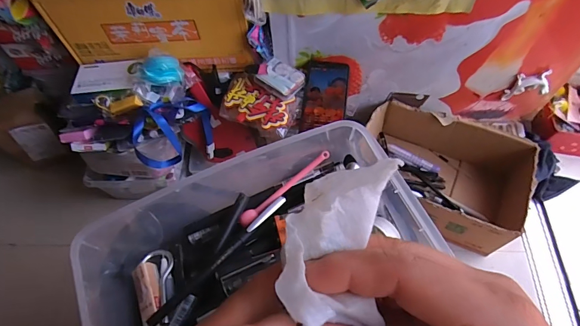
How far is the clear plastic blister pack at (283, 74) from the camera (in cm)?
68.3
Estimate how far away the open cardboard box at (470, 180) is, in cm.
77.7
